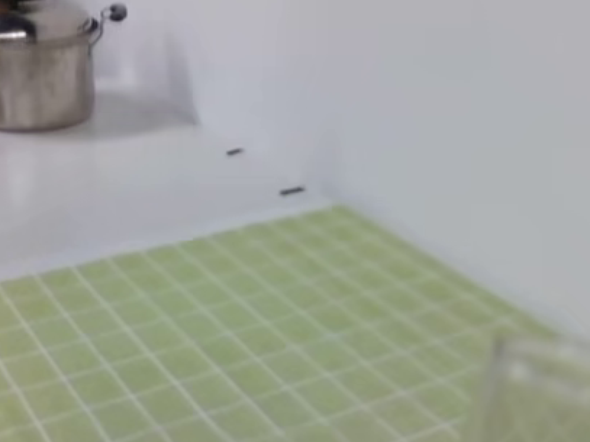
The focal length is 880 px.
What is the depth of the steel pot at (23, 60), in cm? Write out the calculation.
Physical size ≈ 17.4 cm
Edge pixels: (28, 2), (41, 129)
Apparent size = √((41 - 28)² + (129 - 2)²) = 128 px
Depth = focal length × physical size / apparent size = 880 × 17.4 / 128 = 119.6 cm
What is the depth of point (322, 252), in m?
0.92
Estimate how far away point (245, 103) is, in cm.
116.7
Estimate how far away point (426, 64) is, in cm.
85.8
